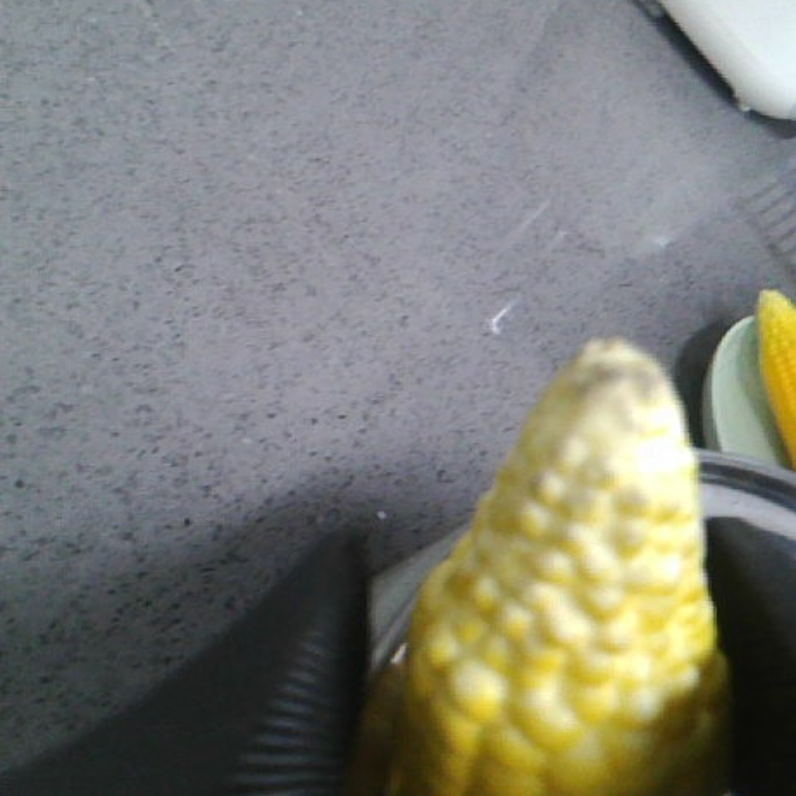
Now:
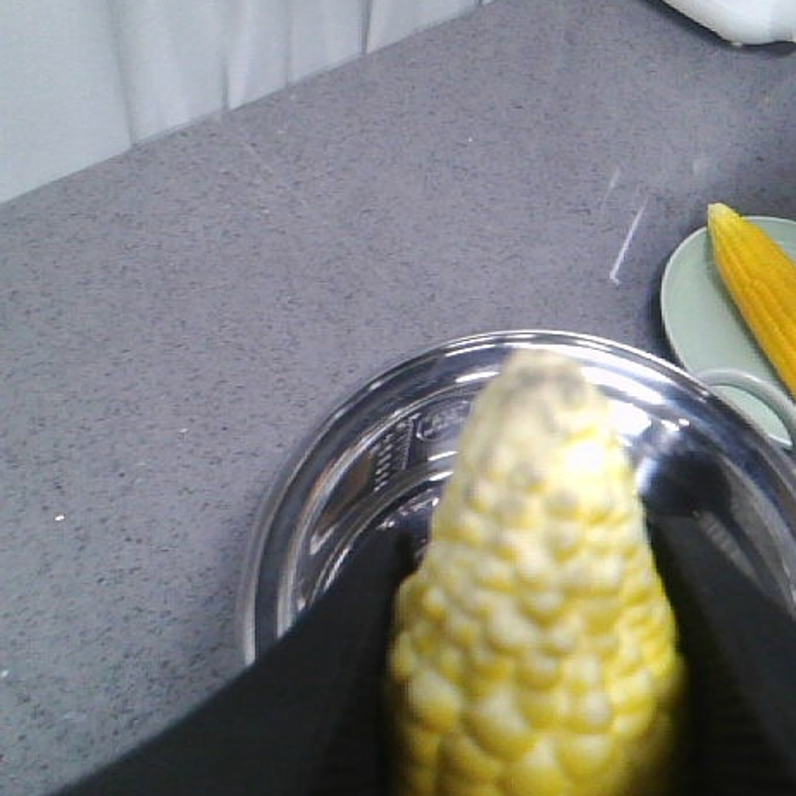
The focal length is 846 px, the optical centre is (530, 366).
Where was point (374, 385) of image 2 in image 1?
hidden
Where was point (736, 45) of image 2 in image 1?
[743, 108]
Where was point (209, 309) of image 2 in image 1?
[19, 245]
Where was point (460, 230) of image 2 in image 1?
[447, 230]
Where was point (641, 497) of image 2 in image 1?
hidden
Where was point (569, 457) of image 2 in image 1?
moved
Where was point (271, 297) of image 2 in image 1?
[142, 253]
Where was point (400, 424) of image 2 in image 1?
hidden
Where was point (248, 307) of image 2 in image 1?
[97, 261]
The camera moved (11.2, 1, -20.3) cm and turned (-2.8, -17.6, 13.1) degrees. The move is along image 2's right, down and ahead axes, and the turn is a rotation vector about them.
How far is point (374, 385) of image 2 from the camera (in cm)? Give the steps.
In image 1: hidden, so can't triangulate
Depth by eye ≈ 34.3 cm
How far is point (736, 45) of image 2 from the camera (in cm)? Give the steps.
In image 1: (743, 108)
Lens distortion: small
Without the rotation = (743, 108) rotated by (2.8, 17.6, -13.1) degrees = (974, -55)
Parallax in x = 974 − 736 = 238 px
Pixels from centre = 974 − 530 = 444 px
Depth = (focal length × move right − pixels from centre × move ahead) / parallax = (846 × 11.2 − 444 × (-20.3)) / 238 = (9475.2 − (-9013.2)) / 238 = 18488.4 / 238 = 77.7 cm
